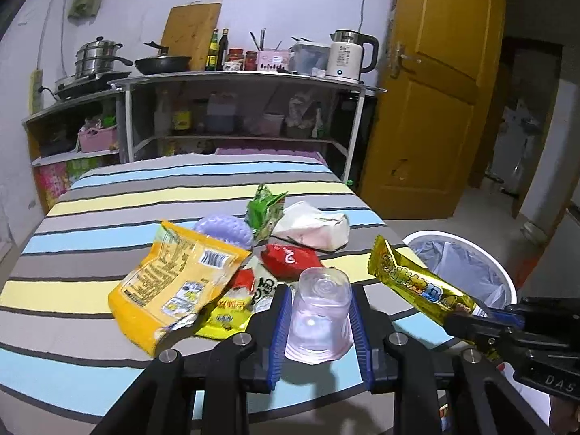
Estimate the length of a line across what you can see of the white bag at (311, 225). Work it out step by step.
True size ≈ 8.6 cm
Opposite edges: (282, 217), (348, 236)
Apparent size = √((348 - 282)² + (236 - 217)²) = 69 px
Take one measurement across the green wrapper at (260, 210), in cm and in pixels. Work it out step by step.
True size ≈ 4.2 cm
Opposite edges: (248, 203), (277, 221)
Apparent size = √((277 - 248)² + (221 - 203)²) = 34 px
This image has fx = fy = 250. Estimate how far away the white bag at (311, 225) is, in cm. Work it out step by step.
Depth = focal length × true size / apparent size = 250 × 8.6 / 69 = 31.2 cm
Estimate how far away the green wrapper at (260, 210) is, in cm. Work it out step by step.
Depth = focal length × true size / apparent size = 250 × 4.2 / 34 = 30.9 cm
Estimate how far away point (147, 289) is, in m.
0.173
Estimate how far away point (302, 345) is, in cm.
12.0
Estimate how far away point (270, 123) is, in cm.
119.4
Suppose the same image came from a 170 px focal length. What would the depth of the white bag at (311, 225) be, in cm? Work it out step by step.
Depth = focal length × true size / apparent size = 170 × 8.6 / 69 = 21.2 cm
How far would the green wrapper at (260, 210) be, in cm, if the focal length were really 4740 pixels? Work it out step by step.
Depth = focal length × true size / apparent size = 4740 × 4.2 / 34 = 585.5 cm
